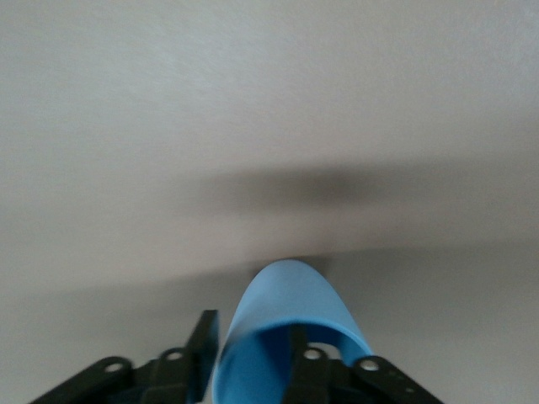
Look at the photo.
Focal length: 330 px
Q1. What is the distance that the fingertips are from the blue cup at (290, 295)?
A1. I estimate 2.6 cm.

